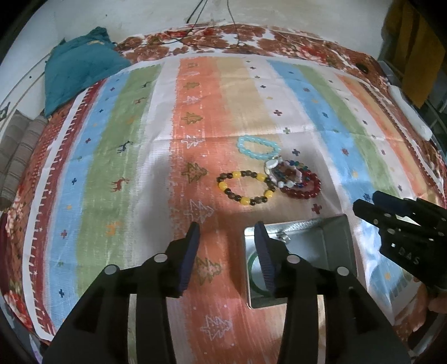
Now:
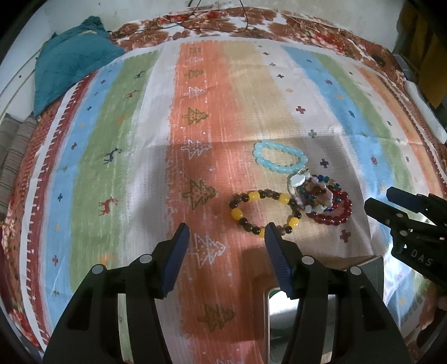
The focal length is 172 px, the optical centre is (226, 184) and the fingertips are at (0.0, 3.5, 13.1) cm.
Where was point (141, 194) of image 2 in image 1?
[148, 173]
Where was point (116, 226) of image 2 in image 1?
[126, 199]
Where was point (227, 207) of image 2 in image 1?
[216, 182]
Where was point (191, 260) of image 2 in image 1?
[187, 220]
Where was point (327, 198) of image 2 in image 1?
[296, 176]
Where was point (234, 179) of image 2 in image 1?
[221, 163]
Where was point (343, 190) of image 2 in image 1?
[312, 172]
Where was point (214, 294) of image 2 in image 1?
[204, 249]
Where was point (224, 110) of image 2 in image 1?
[215, 114]
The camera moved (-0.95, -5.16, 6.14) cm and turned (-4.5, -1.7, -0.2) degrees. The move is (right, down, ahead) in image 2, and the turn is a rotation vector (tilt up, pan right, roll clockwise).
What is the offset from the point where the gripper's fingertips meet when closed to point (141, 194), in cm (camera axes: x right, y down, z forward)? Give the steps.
In image 1: (148, 173)
Lens distortion: small
Corrected for the turn = (148, 173) rotated by (4.5, 1.7, 0.2) degrees = (154, 159)
Shift in y = 159 - 194 = -35 px
Pixels from centre = 159 - 184 = -25 px
Depth = (focal length · move down - pixels from centre · move ahead) / shift = (172 · (-5.16) - (-25) · 6.14) / (-35) = (-887.52 - (-153.5)) / (-35) = -734.02 / (-35) = 21.0 cm
Right of the camera ≈ -11.4 cm
Down from the camera ≈ 1.2 cm
From the fingertips = (right, down, depth) - fingertips = (-11.4, 1.2, 21.0) - (0.0, 3.5, 13.1) = (-11.4, -2.3, 7.9) cm
Would closing now pinch that exact spot? no
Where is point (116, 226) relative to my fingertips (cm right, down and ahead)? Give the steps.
In image 1: (126, 199)
Lens distortion: too large to triangulate
Depth by eye ≈ 18.8 cm
Right of the camera ≈ -14.5 cm
Down from the camera ≈ 5.4 cm
From the fingertips = (right, down, depth) - fingertips = (-14.5, 5.4, 18.8) - (0.0, 3.5, 13.1) = (-14.5, 1.9, 5.7) cm
Would closing now pinch that exact spot? no
